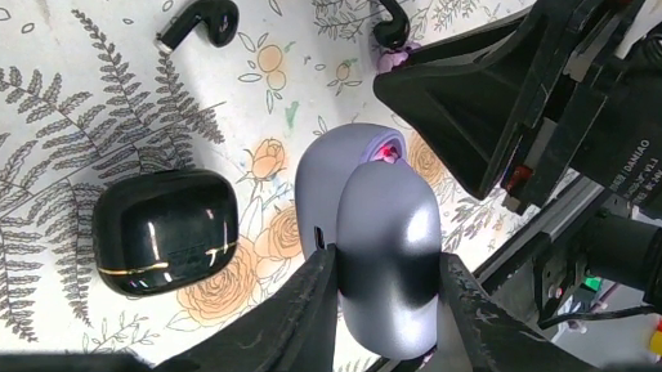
grip width for the glossy black charging case (mm): 50
sensor-to-glossy black charging case distance (mm): 194
